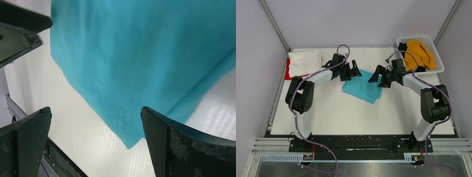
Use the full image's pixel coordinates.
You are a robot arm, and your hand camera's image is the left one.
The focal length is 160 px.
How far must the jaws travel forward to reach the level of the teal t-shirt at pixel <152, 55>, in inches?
About 2.8 inches along the axis.
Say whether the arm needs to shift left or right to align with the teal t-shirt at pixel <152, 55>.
Hmm, right.
